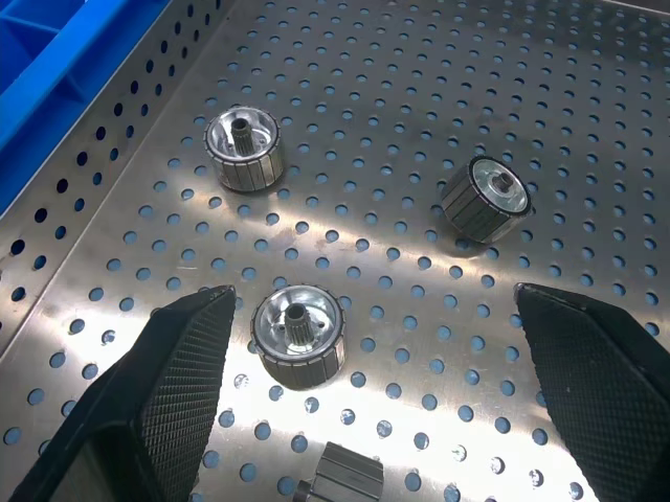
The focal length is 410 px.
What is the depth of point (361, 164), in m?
0.236
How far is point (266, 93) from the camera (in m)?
0.253
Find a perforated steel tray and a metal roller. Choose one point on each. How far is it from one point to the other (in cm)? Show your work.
Perforated steel tray: pixel (387, 93), depth ~ 25.8 cm
Metal roller: pixel (243, 138), depth ~ 19.6 cm
Gap across the image ~ 9.0 cm
Depth gap = 25.8 - 19.6 = 6.2 cm
Total distance = sqrt(gap across the image**2 + depth gap**2) = sqrt(9.0**2 + 6.2**2) = 10.9 cm
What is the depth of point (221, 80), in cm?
25.5
